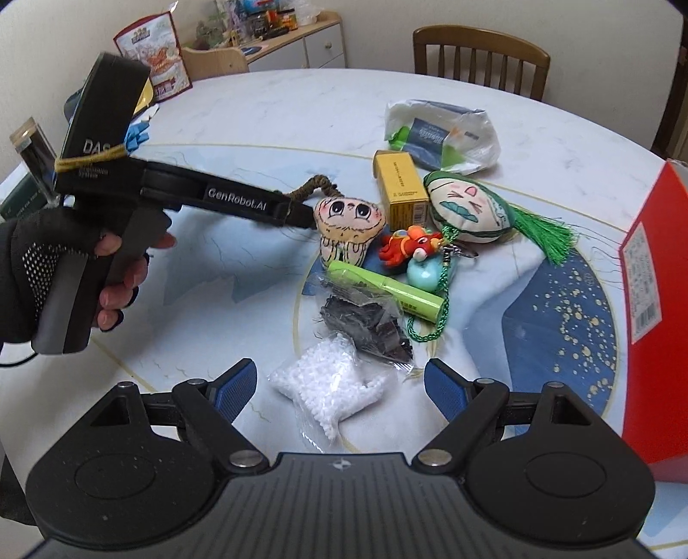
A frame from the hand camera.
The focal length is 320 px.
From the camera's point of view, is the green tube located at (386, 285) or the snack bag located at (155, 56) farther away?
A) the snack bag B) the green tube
A
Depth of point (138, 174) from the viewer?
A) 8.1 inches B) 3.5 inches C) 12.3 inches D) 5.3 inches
D
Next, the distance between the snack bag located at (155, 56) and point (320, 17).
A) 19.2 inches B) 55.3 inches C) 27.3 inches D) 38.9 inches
C
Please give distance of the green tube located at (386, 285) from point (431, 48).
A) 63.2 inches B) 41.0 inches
B
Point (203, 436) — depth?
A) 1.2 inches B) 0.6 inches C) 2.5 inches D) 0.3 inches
C
